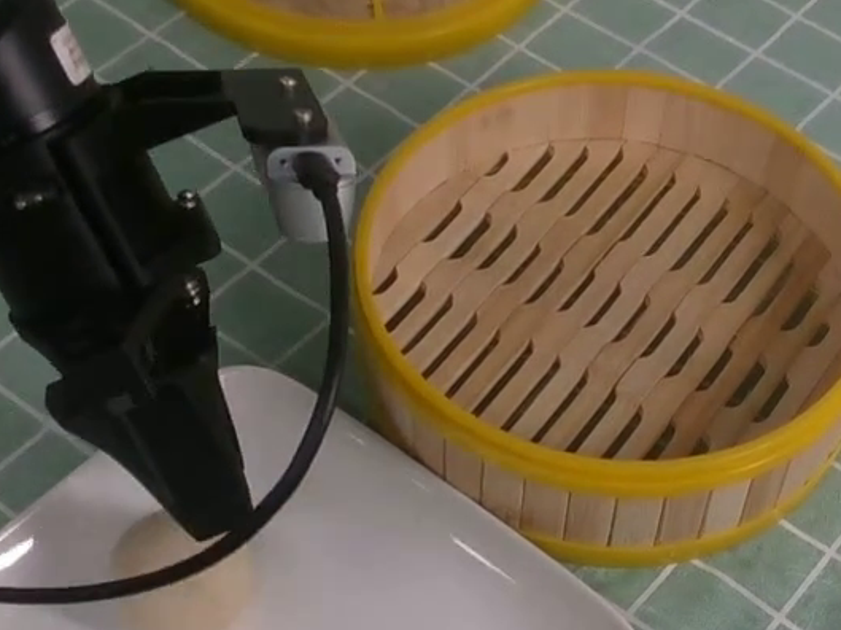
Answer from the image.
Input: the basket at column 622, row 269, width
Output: Around 9.0 inches
